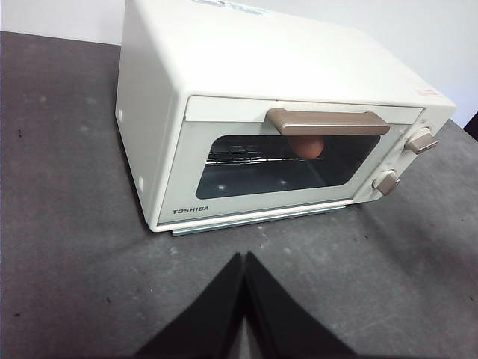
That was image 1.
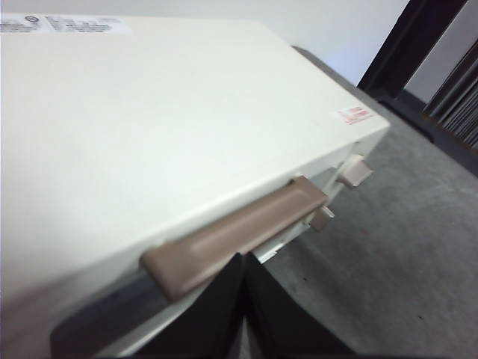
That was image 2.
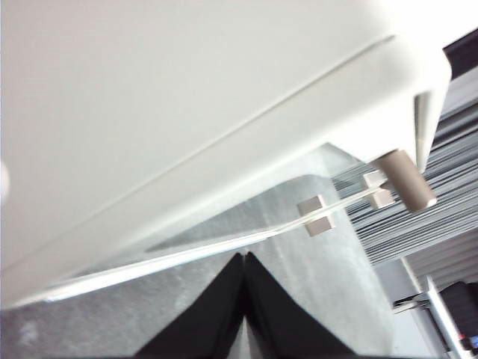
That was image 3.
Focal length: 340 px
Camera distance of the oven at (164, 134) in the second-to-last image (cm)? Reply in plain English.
The distance between the lens and the oven at (164, 134) in the second-to-last image is 21.1 centimetres.
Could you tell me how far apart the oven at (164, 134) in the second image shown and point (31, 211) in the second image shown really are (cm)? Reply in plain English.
A straight line from the oven at (164, 134) in the second image shown to point (31, 211) in the second image shown would be 8.8 centimetres long.
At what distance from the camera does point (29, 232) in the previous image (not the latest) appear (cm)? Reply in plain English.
The camera sees point (29, 232) in the previous image (not the latest) at a depth of 13.9 centimetres.
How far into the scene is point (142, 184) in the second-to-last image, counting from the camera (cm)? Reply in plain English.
The depth at point (142, 184) in the second-to-last image is 17.7 centimetres.
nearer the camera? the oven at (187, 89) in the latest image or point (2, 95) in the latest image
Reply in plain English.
Between the oven at (187, 89) in the latest image and point (2, 95) in the latest image, the one that comes first in depth is the oven at (187, 89) in the latest image.
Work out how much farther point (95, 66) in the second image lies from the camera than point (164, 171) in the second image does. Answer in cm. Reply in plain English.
The additional distance from the camera to point (95, 66) in the second image, beyond point (164, 171) in the second image, is 4.7 centimetres.
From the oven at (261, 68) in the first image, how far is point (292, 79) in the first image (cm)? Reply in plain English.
Point (292, 79) in the first image lies at a distance from the oven at (261, 68) in the first image of about 3.1 centimetres.
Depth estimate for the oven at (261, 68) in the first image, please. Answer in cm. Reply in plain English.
Judging by eye, the oven at (261, 68) in the first image is 31.5 centimetres from the camera.
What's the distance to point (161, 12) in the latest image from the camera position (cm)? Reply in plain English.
In camera coordinates, point (161, 12) in the latest image has a depth of 10.2 centimetres.
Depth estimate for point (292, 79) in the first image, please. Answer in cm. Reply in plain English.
Point (292, 79) in the first image sits 32.0 centimetres from the camera.
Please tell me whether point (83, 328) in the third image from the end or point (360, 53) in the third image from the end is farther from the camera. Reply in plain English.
Between point (83, 328) in the third image from the end and point (360, 53) in the third image from the end, the more distant from the lens is point (360, 53) in the third image from the end.
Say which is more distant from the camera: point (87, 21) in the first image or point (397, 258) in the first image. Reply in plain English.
Measured from the camera, the farther of point (87, 21) in the first image and point (397, 258) in the first image is point (87, 21) in the first image.
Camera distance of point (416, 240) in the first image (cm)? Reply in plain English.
Point (416, 240) in the first image has a depth from the camera of 54.5 centimetres.
